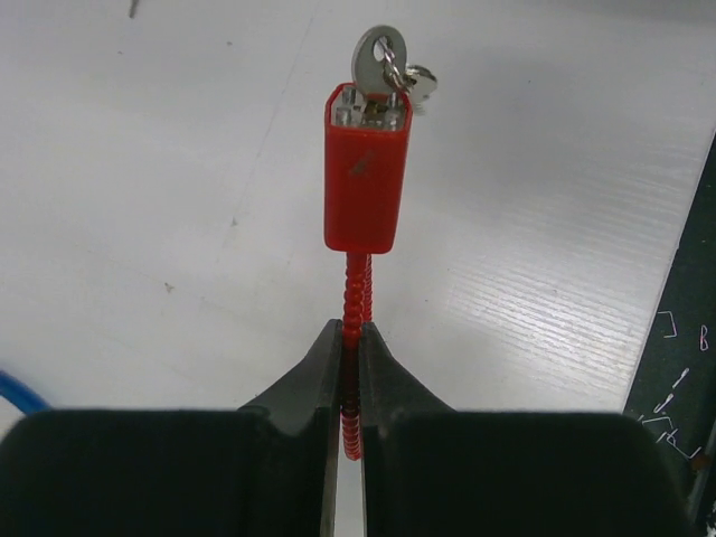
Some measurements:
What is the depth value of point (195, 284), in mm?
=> 278mm
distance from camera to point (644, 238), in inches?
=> 8.4in
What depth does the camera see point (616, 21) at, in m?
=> 0.231m
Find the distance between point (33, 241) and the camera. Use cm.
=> 32.1cm
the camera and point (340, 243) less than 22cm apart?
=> Yes
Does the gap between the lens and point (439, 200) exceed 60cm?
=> No
